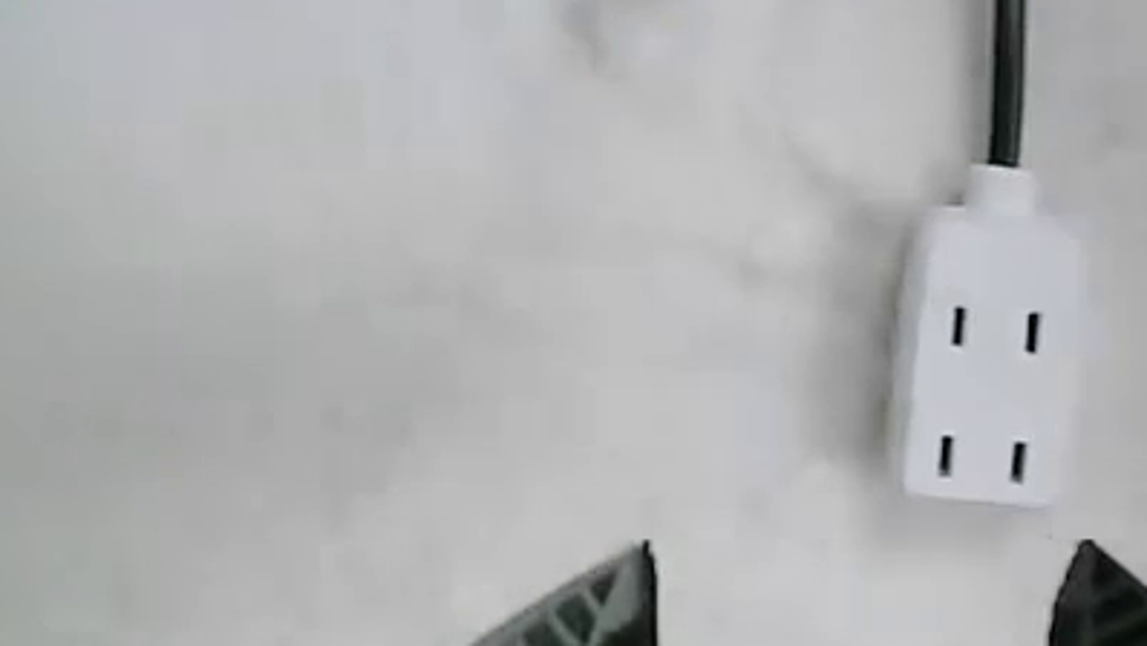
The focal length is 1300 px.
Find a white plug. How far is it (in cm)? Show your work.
Pixel: (995, 289)
Edge pixels: (978, 499), (1003, 169)
Apparent size = √((1003 − 978)² + (499 − 169)²) = 331 px
Physical size ≈ 5.8 cm
Distance from the camera = focal length × physical size / apparent size = 1300 × 5.8 / 331 = 22.8 cm
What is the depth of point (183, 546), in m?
0.253
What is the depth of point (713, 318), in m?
0.236
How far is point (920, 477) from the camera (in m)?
0.228
